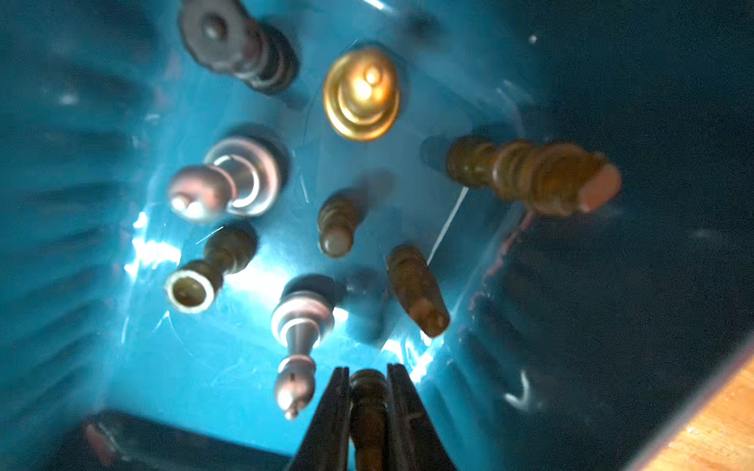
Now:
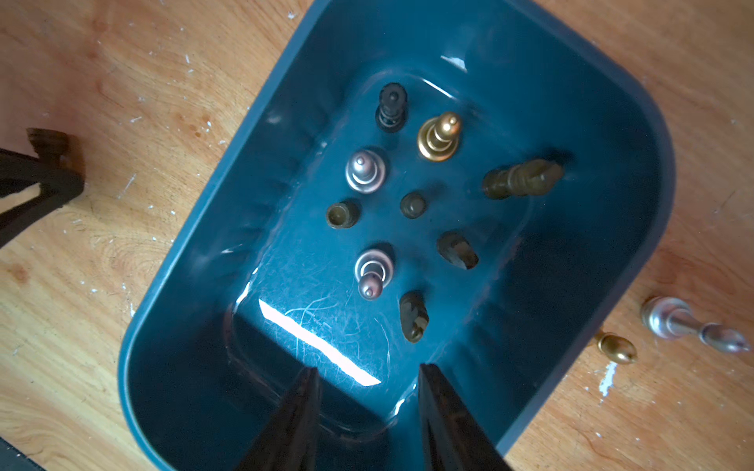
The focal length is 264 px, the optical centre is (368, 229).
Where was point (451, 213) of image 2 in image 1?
[403, 217]
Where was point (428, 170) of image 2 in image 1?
[355, 154]
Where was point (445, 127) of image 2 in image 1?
[362, 92]
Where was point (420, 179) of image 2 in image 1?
[345, 170]
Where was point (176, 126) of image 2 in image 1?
out of view
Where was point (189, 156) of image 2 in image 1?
out of view
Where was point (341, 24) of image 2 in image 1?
out of view
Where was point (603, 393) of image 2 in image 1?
hidden
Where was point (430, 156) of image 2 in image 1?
[352, 132]
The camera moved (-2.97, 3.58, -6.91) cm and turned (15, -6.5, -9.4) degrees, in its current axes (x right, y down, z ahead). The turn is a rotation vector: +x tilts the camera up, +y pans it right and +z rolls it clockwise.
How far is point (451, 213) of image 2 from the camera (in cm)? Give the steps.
Same point in image 1: (403, 217)
Lens distortion: small
With the camera's turn undone = (403, 217) rotated by (-15, 6.5, 9.4) degrees = (431, 296)
Disparity in y = 296 − 213 = 83 px
Pixels from centre = 296 − 229 = 67 px
Depth = (focal length × move down − pixels from centre × move ahead) / disparity = (264 × 3.58 − 67 × (-6.91)) / 83 = (945.12 − (-462.97)) / 83 = 1408.09 / 83 = 17.0 cm
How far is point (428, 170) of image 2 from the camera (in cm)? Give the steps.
Same point in image 1: (355, 154)
Lens distortion: small
With the camera's turn undone = (355, 154) rotated by (-15, 6.5, 9.4) degrees = (391, 226)
Disparity in y = 226 − 170 = 56 px
Pixels from centre = 226 − 229 = -3 px
Depth = (focal length × move down − pixels from centre × move ahead) / disparity = (264 × 3.58 − (-3) × (-6.91)) / 56 = (945.12 − 20.73) / 56 = 924.39 / 56 = 16.5 cm
